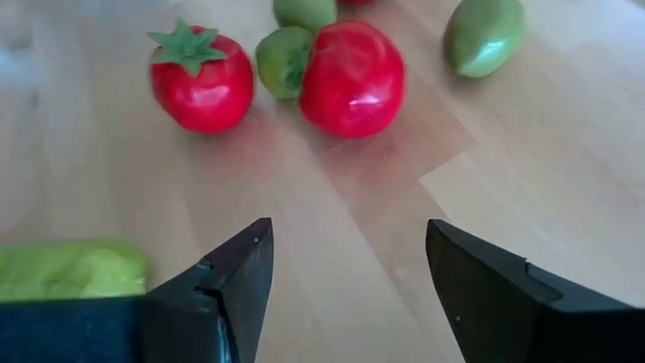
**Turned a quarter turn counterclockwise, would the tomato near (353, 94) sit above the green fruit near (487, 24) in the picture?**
No

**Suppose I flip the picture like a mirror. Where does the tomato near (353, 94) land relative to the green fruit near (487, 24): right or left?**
Right

